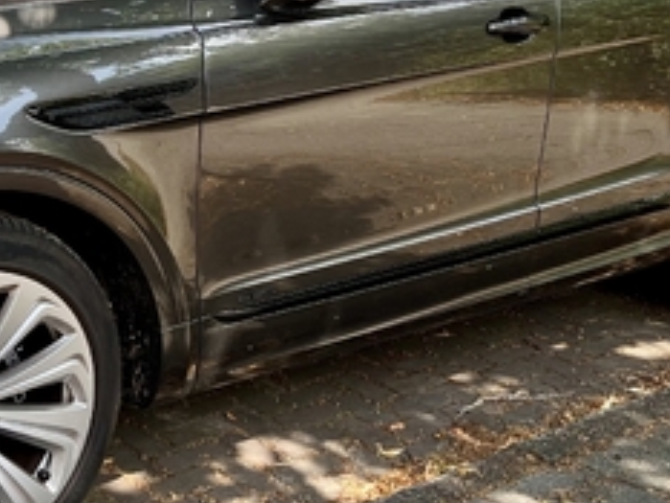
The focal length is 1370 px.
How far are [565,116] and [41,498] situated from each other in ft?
5.92

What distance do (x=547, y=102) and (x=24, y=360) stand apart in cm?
168

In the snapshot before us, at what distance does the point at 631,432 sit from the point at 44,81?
2019 mm

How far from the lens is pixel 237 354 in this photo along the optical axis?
3.32 metres

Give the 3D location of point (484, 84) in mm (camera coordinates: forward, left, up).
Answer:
(3657, -385, 438)

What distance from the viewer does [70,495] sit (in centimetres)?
306

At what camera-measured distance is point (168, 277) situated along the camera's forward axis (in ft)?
10.1

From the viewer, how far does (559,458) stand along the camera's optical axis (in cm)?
379

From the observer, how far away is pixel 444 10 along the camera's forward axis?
354cm

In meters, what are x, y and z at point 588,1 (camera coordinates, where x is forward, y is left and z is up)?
(3.89, -0.69, 0.69)

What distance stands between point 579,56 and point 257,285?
1.21m

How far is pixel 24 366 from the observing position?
9.42ft

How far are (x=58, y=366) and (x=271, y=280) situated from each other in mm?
616

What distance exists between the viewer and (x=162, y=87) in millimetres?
2978

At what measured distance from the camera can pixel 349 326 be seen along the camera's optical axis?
3.55m

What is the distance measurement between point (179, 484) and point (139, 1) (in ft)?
4.14

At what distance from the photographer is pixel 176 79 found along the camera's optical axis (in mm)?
3001

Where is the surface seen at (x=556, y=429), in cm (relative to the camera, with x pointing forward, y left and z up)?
(399, -60, -48)

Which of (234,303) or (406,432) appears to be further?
(406,432)
